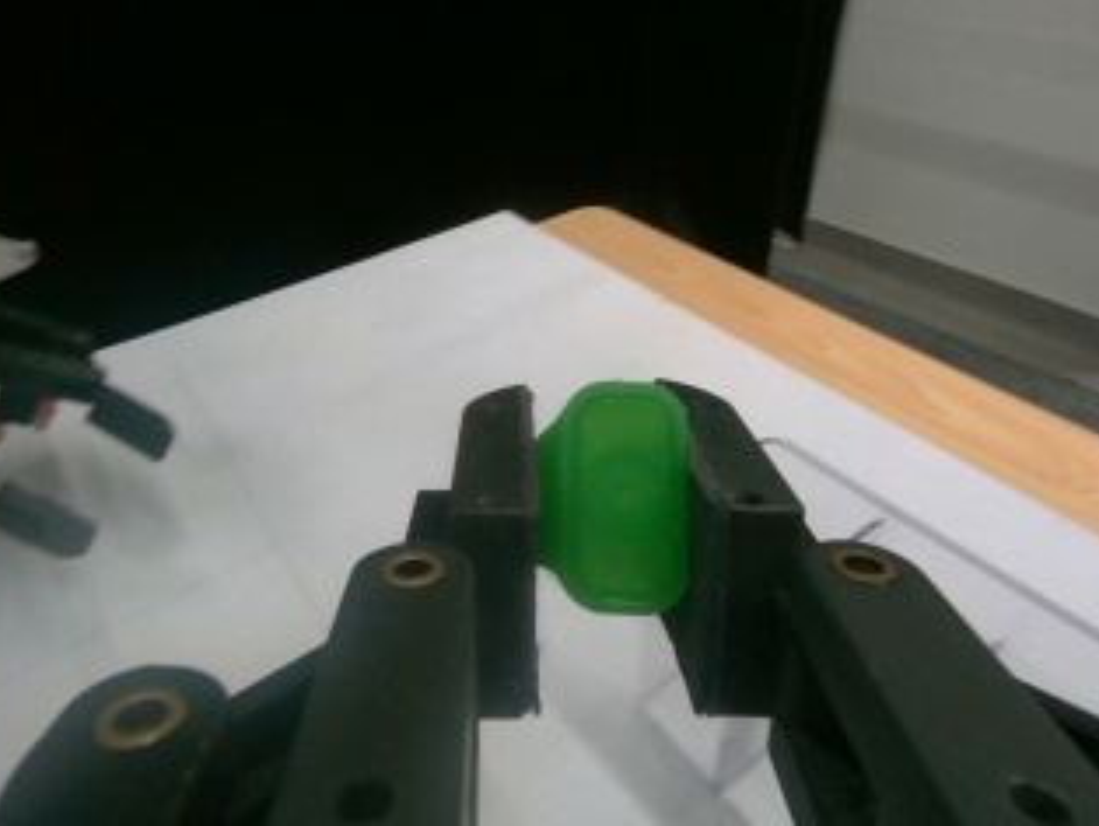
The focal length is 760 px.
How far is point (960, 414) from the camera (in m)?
0.433
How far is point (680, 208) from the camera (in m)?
1.438
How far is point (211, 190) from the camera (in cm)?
89.4
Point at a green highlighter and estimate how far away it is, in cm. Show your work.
Location: (614, 446)
Edges: (612, 383), (612, 610)
Size in pixels = 610 - 383 = 227 px
Real size: about 2.7 cm
Depth = focal length * real size / size in pixels = 760 * 2.7 / 227 = 9.0 cm
